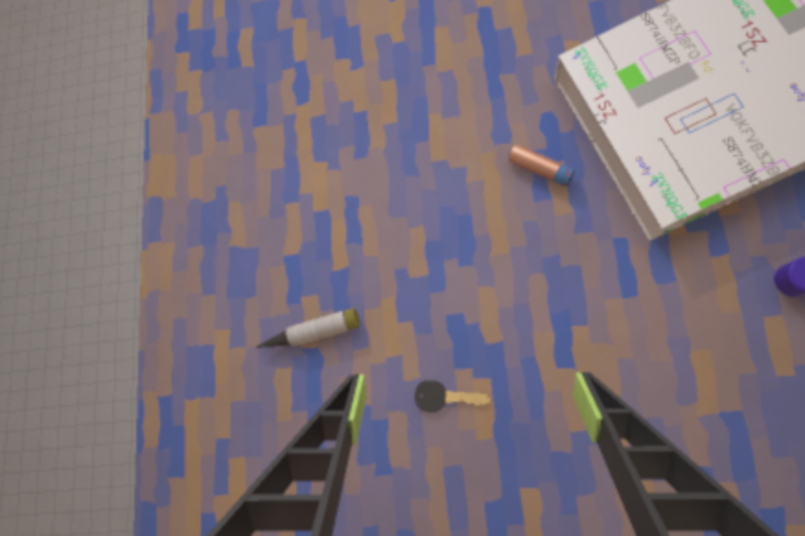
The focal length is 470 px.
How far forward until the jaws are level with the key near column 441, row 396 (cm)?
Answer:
approx. 16 cm
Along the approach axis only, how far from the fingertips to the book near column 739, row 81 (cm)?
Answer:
approx. 24 cm
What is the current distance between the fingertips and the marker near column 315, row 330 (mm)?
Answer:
approx. 229 mm
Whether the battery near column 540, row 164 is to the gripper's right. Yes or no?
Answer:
yes
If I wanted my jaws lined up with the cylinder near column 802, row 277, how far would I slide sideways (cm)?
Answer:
23 cm to the right
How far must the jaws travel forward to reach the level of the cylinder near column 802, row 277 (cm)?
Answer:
approx. 16 cm
